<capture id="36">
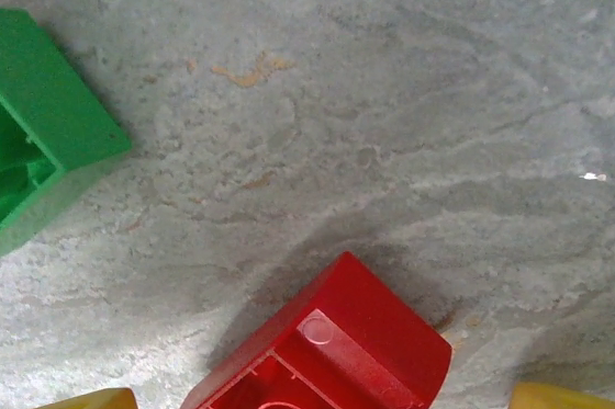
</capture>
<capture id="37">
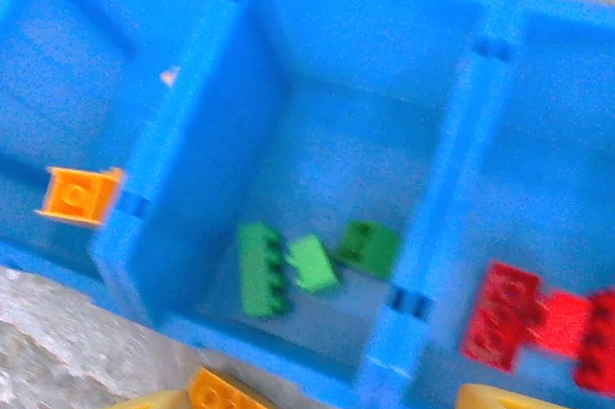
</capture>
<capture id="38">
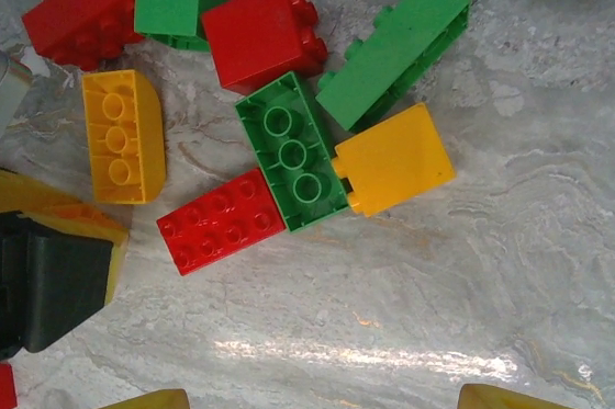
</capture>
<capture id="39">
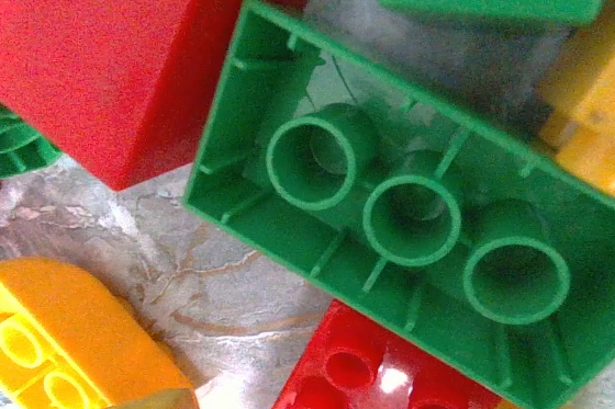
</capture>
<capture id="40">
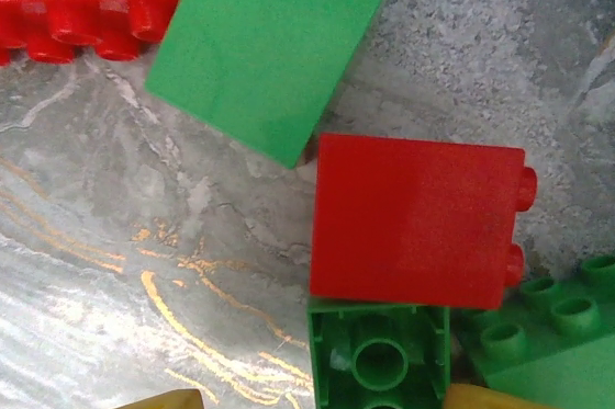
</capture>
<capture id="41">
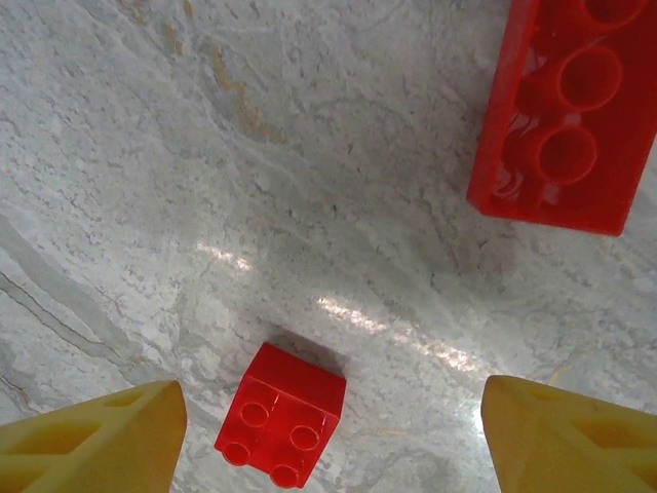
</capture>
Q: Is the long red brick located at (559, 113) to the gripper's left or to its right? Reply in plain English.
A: Looks like right.
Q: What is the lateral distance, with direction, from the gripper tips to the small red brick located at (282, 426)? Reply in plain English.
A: Looks like 0.6 in to the left.
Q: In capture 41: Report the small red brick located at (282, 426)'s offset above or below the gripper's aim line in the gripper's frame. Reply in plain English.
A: Shift 1.1 in down to line up.
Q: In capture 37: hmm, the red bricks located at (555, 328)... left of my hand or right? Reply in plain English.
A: Right, I think.
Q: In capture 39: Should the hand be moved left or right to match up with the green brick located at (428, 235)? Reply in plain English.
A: It's right for the green brick located at (428, 235).
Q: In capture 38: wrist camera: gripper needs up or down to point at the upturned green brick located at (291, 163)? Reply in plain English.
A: It has to go up to point at the upturned green brick located at (291, 163).
